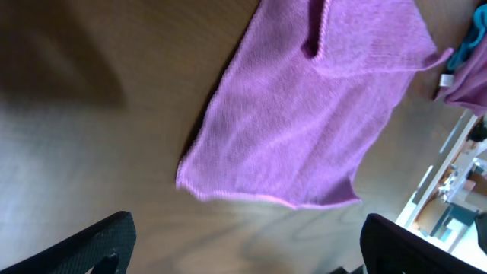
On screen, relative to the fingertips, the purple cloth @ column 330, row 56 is higher.
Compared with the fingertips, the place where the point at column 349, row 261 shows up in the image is lower.
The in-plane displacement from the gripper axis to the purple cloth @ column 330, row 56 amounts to 2.7 inches right and 1.7 inches up.
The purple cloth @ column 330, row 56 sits 6.3 inches from the gripper's fingertips.
